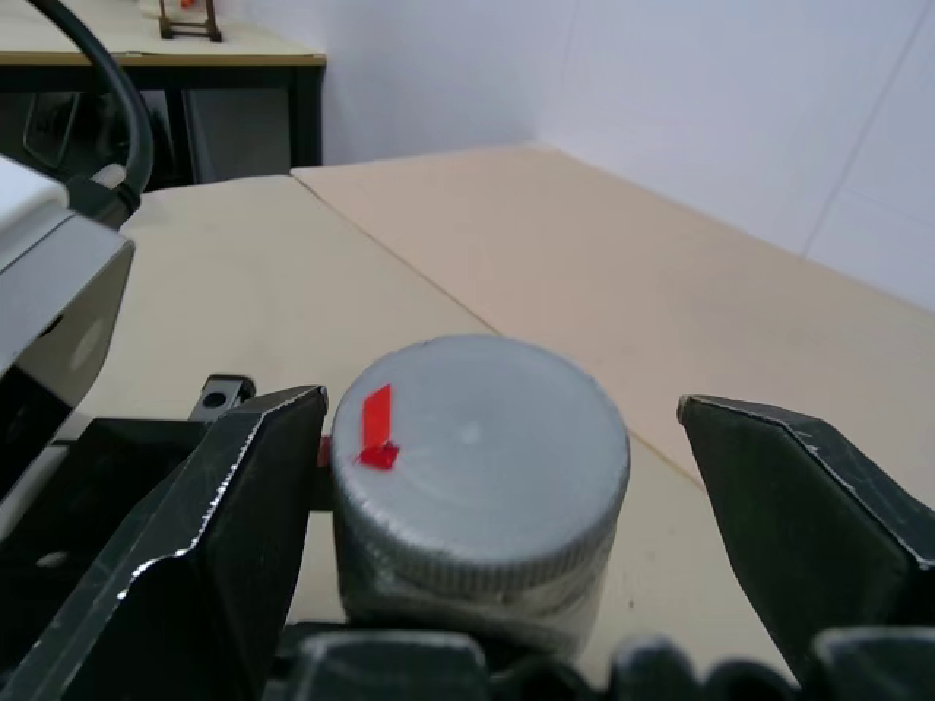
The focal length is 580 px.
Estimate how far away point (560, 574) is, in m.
0.080
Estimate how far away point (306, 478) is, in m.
0.086
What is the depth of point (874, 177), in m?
0.599
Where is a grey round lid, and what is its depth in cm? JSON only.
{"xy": [501, 489], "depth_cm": 8.0}
